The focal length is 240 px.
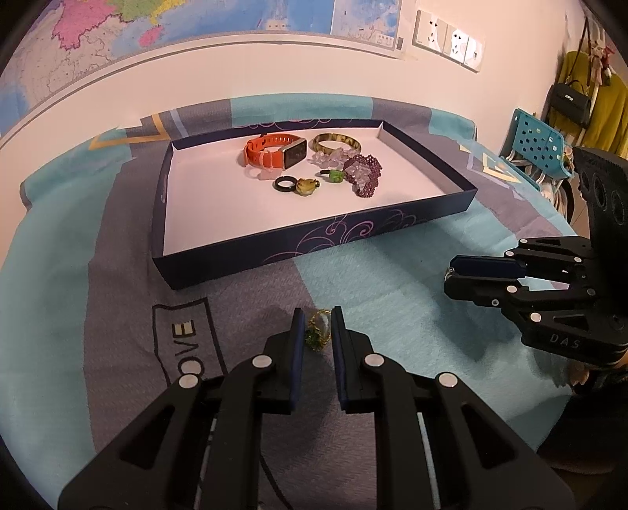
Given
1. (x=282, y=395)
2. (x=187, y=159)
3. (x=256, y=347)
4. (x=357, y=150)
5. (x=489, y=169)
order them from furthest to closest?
(x=489, y=169) > (x=357, y=150) > (x=187, y=159) > (x=256, y=347) > (x=282, y=395)

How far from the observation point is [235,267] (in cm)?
14.9

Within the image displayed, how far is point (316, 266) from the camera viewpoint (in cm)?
16.5

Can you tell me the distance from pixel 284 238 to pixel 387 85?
42.2 cm

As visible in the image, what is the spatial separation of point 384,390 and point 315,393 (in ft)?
0.20

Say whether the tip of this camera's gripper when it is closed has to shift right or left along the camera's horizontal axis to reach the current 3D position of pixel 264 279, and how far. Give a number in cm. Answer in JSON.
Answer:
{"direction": "left", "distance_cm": 3.3}

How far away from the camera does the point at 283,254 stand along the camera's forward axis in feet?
0.52

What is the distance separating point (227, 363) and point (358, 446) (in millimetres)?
83

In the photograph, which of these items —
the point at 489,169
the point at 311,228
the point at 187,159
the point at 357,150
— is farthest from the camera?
the point at 489,169

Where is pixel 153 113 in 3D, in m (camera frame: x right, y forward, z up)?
(-0.246, 0.259, 0.213)

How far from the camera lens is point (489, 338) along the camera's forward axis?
0.14m

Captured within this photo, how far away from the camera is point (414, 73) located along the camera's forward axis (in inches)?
14.47

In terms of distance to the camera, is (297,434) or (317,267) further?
(317,267)

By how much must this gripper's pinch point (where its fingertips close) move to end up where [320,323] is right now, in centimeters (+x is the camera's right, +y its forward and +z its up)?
(0.3, 0.7, -0.6)

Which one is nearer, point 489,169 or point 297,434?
point 297,434

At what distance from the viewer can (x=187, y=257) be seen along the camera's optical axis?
0.12 m

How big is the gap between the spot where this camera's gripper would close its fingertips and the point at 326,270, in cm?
4.2

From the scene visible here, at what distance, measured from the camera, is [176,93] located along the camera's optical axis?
25.6cm

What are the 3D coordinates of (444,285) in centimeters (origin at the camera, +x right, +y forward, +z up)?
(9.0, 15.1, -2.2)

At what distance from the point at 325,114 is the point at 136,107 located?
1.024 ft

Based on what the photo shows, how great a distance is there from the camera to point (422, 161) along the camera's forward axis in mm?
277

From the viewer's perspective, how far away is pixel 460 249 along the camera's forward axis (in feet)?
0.63

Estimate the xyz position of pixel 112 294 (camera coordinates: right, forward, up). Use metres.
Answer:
(-0.147, 0.126, -0.029)

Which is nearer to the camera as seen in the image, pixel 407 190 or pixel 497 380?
pixel 497 380

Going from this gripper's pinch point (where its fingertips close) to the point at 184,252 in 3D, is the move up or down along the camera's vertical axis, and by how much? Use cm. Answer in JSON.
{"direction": "up", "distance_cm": 3.5}

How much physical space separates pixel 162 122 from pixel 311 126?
222 millimetres

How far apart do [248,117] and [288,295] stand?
302 millimetres
